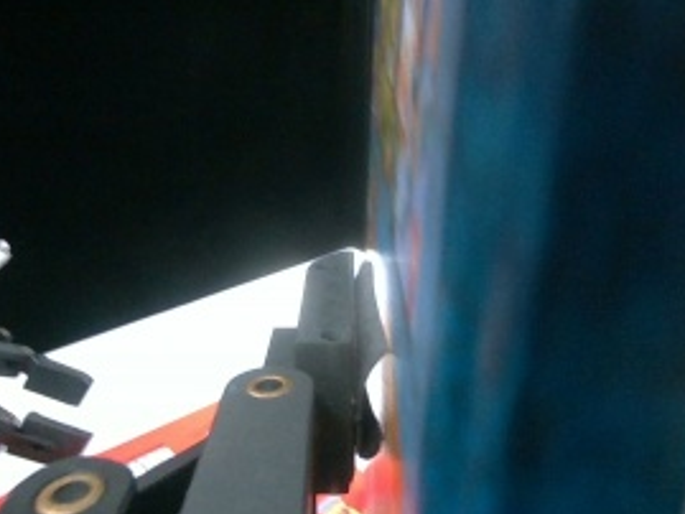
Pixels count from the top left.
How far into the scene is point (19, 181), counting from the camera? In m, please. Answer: Roughly 1.07 m from the viewpoint.
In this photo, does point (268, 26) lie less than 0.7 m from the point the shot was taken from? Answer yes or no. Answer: no
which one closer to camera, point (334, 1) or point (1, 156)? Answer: Point (1, 156), it seems.
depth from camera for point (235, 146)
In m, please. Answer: 1.39 m or so.
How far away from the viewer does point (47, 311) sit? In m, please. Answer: About 1.17 m from the camera.
